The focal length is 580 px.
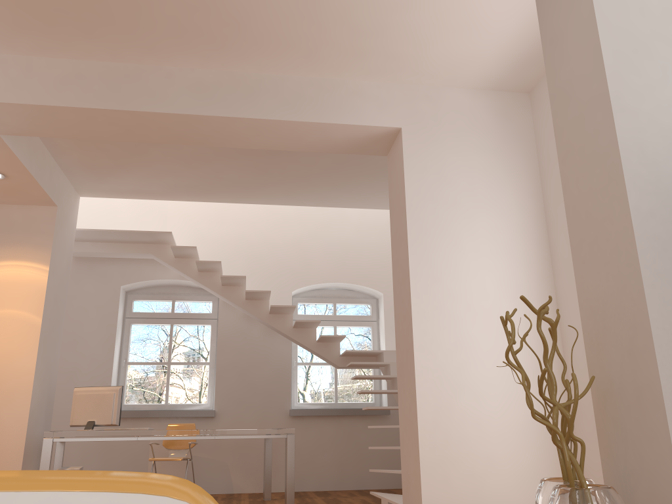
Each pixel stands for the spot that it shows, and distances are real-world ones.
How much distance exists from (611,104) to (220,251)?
6.75 m

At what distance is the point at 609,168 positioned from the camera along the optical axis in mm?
1899

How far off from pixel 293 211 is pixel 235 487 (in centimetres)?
379

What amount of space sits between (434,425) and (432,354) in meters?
0.48

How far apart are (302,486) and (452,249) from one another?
446cm

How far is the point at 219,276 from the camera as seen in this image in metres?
7.36

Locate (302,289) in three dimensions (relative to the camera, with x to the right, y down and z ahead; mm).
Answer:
(-480, 526, 8258)

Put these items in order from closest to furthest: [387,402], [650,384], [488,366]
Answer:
[650,384] < [488,366] < [387,402]

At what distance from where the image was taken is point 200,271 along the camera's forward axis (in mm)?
7301

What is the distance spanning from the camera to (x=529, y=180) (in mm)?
4627

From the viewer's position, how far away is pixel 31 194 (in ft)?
18.9

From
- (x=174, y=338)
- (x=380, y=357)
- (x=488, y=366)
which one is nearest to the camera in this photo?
(x=488, y=366)

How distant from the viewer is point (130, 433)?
5247mm

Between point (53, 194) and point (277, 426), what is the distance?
391 cm

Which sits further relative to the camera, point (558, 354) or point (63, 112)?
point (63, 112)

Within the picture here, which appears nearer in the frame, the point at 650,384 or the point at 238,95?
the point at 650,384

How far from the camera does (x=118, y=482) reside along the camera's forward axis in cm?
41

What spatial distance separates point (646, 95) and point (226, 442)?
21.9 feet

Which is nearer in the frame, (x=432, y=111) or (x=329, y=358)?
(x=432, y=111)

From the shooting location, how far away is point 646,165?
185 cm

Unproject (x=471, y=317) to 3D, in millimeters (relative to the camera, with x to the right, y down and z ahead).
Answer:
(980, 472, 4210)

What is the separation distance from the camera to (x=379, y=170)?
6.28 meters

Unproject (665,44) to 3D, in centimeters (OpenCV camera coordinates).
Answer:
(114, -72, 201)
